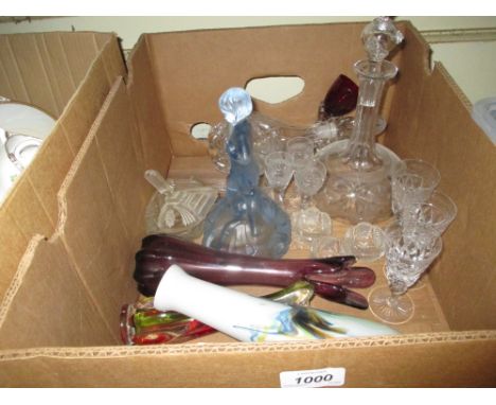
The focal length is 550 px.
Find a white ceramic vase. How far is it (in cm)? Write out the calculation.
Pixel: (253, 312)
Endpoints: (156, 293), (395, 333)
Size in the image = sqrt((395 - 156)^2 + (333 - 293)^2) = 242 px
Physical size ≈ 25.6 cm
Depth = focal length * physical size / size in the image = 550 * 25.6 / 242 = 58.2 cm
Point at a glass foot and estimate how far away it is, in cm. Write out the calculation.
Pixel: (390, 305)
Endpoints: (369, 296), (412, 315)
Size in the image = sqrt((412 - 369)^2 + (315 - 296)^2) = 47 px
Physical size ≈ 5.8 cm
Depth = focal length * physical size / size in the image = 550 * 5.8 / 47 = 67.9 cm
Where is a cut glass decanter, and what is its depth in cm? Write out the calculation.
Pixel: (360, 151)
Endpoints: (352, 223), (384, 17)
Size in the image = sqrt((384 - 352)^2 + (223 - 17)^2) = 208 px
Physical size ≈ 27.8 cm
Depth = focal length * physical size / size in the image = 550 * 27.8 / 208 = 73.5 cm
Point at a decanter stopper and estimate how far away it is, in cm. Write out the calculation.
Pixel: (381, 38)
Endpoints: (371, 59), (389, 17)
Size in the image = sqrt((389 - 371)^2 + (59 - 17)^2) = 46 px
Physical size ≈ 5.4 cm
Depth = focal length * physical size / size in the image = 550 * 5.4 / 46 = 64.6 cm
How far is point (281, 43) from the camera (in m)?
0.760
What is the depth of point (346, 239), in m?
0.748
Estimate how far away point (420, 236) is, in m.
0.632
